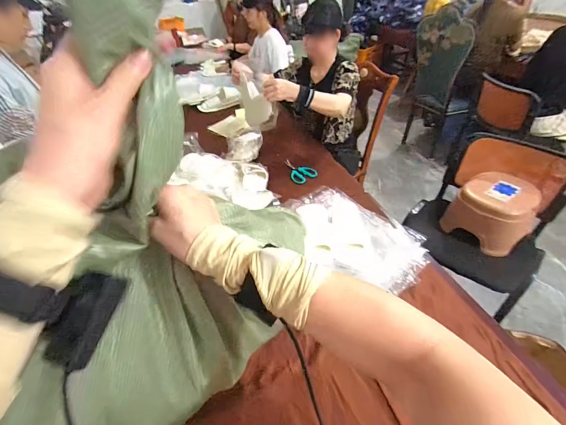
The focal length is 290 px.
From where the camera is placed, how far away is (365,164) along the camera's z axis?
1.734m

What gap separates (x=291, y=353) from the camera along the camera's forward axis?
663 mm

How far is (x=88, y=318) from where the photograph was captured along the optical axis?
21.5cm

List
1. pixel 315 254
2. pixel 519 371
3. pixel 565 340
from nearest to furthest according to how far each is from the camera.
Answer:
pixel 519 371, pixel 315 254, pixel 565 340

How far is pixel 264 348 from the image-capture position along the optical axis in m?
0.685

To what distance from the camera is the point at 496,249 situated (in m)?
1.188

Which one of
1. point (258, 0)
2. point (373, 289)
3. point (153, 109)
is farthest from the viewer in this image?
point (258, 0)

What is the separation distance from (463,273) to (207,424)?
1211mm

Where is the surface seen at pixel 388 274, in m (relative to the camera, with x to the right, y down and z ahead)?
(0.282, 0.165, 0.767)

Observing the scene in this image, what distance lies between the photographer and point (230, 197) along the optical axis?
3.106 feet

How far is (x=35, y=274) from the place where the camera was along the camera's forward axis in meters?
0.172

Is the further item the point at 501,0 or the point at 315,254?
the point at 501,0

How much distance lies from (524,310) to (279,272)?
1.716 meters

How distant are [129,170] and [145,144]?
2.4cm

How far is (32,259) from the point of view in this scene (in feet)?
0.555

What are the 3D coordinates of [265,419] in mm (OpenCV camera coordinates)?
(-35, 414, 575)

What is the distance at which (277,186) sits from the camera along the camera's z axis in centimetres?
114.2

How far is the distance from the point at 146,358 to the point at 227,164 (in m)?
0.770

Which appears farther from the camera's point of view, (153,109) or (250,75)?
(250,75)

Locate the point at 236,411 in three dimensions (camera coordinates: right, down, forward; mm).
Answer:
(-96, 408, 588)

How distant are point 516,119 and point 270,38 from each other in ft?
5.360

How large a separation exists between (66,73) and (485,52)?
2.861 m
